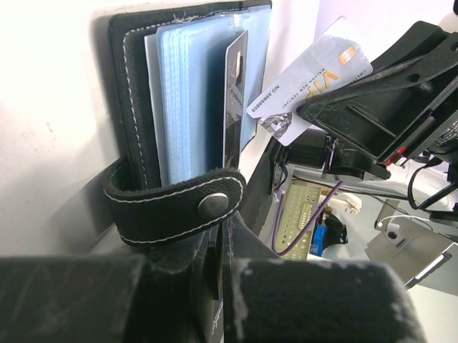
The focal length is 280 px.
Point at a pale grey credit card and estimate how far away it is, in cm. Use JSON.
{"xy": [334, 61], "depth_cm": 20.9}
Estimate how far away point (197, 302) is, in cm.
5.8
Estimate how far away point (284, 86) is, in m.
0.216
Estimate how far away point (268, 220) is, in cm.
49.3
